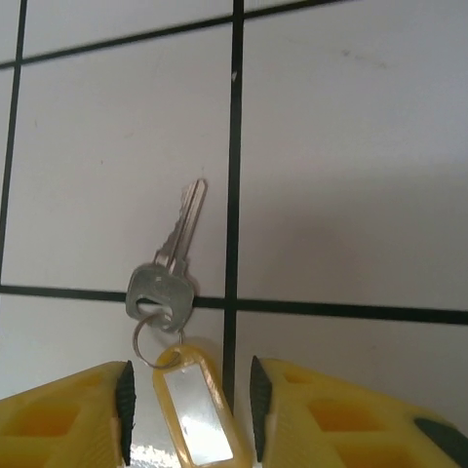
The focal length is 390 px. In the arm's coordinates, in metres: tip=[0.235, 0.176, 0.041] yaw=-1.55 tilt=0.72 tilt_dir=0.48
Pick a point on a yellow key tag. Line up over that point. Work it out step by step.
Yellow key tag: at (207, 438)
Going straight down, the gripper lands at: (228, 361)
Error right in the image ≈ -0.008 m
Error up in the image ≈ -0.024 m
Image right, in the arm's axes = (cos(yaw), sin(yaw)) = (cos(-1.55), sin(-1.55)) = (0.021, -1.000)
Image up, in the arm's axes = (-sin(yaw), cos(yaw)) = (1.000, 0.021)
Move = error right × image right + error up × image up = -0.008 × (0.021, -1.000) + (-0.024) × (1.000, 0.021) = (-0.024, 0.007) m
Target = tip + move = (0.235, 0.176) + (-0.024, 0.007) = (0.211, 0.183) m
Distance to move = √((-0.024)² + 0.007²) = 0.025 m
Lined up already (within 0.02 m)? 0.025 ≥ 0.02, so no
